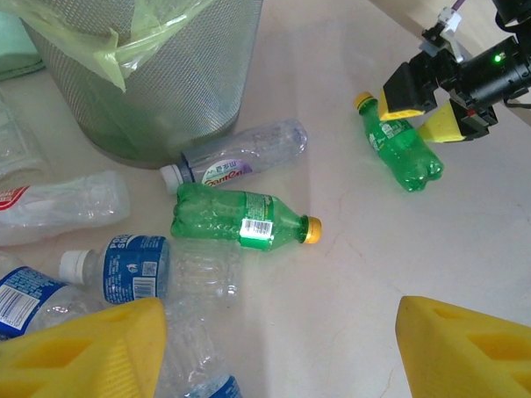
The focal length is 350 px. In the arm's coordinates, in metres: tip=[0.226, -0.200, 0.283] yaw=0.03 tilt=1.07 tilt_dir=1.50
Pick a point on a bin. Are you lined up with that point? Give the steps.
Bin: pixel (169, 72)
Where the gripper would land, going straight down: (230, 389)
Offset right in the image ~ -0.076 m
Offset up in the image ~ 0.229 m
Image right, in the arm's axes = (cos(yaw), sin(yaw)) = (cos(0.03), sin(0.03)) = (1.000, 0.030)
Image up, in the arm's axes = (-sin(yaw), cos(yaw)) = (-0.030, 1.000)
Move = offset right * image right + offset up * image up = -0.076 * (1.000, 0.030) + 0.229 * (-0.030, 1.000) = (-0.083, 0.227) m
New position = tip + move = (0.226, -0.200) + (-0.083, 0.227) = (0.143, 0.027) m
Distance to move = sqrt((-0.083)**2 + 0.227**2) = 0.242 m
Lined up (within 0.02 m)? 0.242 >= 0.02, so no
